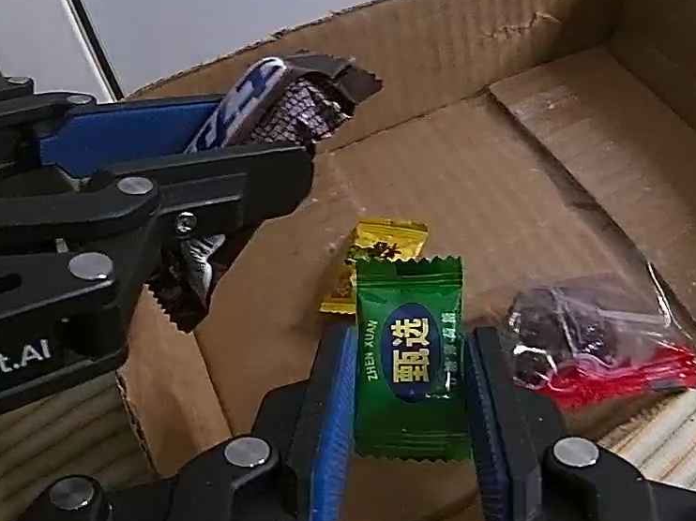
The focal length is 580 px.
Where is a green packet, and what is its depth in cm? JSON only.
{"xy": [408, 397], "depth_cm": 11.9}
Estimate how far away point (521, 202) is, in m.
0.233
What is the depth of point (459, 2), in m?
0.239
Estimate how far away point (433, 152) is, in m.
0.252
